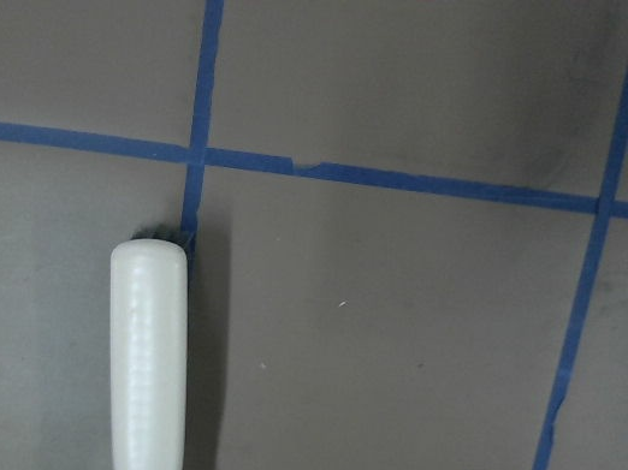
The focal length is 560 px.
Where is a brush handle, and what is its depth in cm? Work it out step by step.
Pixel: (148, 313)
Endpoints: (112, 408), (184, 408)
Size in the image = 184 - 112 = 72 px
Actual size ≈ 3.7 cm
Depth = focal length · actual size / size in the image = 560 · 3.7 / 72 = 28.8 cm
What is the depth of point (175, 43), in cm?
30.7
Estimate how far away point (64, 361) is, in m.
0.337
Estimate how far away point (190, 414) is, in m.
0.346
